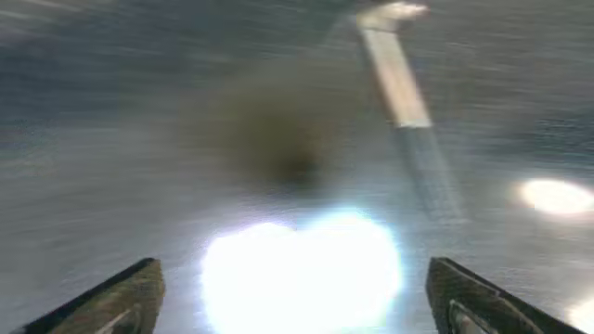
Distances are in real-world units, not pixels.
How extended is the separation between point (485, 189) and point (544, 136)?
0.188 ft

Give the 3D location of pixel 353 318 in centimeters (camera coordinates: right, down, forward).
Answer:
(5.0, 13.1, 26.7)

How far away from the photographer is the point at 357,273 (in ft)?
0.880

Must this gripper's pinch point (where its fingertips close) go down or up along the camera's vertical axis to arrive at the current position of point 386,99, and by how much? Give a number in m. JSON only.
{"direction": "up", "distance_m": 0.092}

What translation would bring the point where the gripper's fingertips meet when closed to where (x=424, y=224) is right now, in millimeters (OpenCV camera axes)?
(106, 16, 155)

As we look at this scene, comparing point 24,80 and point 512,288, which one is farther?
point 24,80

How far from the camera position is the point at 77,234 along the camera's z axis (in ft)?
1.259

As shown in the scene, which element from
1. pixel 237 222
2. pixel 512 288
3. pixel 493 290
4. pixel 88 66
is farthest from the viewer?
pixel 88 66

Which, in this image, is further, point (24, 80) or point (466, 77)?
point (24, 80)

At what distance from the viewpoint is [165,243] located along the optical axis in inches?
13.24

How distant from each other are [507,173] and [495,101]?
58 millimetres

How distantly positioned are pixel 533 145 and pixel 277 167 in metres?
0.212

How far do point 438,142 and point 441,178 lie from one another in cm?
3.0

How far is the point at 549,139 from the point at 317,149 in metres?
0.182

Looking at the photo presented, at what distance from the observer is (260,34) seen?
309 millimetres

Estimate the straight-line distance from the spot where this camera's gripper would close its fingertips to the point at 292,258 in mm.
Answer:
199

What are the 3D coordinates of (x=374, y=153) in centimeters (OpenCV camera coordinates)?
(6.9, -1.5, 27.0)

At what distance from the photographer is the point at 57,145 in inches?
16.08

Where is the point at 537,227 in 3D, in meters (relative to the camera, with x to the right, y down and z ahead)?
(0.182, 0.043, 0.226)

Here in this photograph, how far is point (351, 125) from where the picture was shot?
0.278 m

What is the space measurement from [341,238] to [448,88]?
159 millimetres

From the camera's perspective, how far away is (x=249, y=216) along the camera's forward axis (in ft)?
1.003

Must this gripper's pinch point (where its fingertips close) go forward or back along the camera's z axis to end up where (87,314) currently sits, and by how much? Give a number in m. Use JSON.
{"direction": "back", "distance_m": 0.033}

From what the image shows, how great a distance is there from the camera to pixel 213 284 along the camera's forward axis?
315 mm

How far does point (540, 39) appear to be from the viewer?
0.768 feet

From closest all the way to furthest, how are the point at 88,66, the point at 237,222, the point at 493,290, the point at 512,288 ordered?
the point at 493,290, the point at 512,288, the point at 237,222, the point at 88,66

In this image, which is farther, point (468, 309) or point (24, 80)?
point (24, 80)
